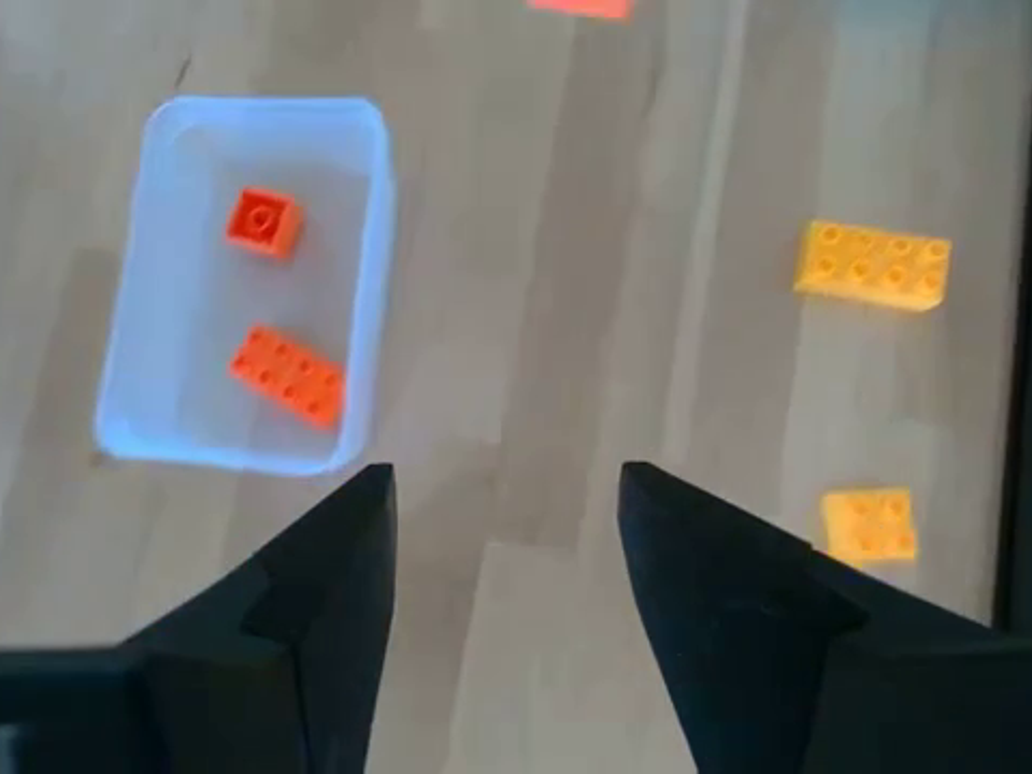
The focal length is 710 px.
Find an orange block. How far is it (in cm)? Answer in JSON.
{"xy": [284, 373], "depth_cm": 37.9}
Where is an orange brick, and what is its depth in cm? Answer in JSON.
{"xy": [867, 514], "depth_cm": 32.5}
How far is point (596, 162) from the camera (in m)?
0.393
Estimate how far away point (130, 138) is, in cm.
44.0
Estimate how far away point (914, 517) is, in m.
0.340
